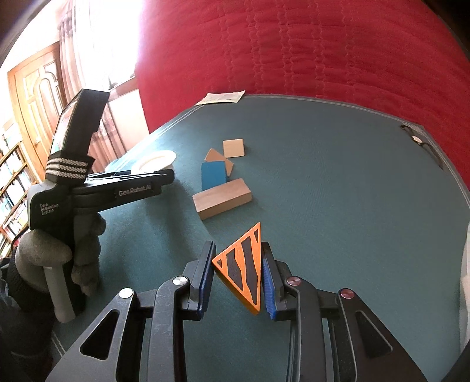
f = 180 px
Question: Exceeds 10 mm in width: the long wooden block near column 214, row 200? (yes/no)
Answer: yes

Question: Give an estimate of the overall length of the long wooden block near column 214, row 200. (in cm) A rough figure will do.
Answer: 6 cm

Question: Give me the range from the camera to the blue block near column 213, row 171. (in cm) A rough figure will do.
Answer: 21 cm

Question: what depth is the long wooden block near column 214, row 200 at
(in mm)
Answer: 185 mm

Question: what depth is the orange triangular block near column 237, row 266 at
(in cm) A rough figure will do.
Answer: 10 cm

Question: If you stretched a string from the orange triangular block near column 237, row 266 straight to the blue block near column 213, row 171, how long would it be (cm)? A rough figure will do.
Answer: 14 cm

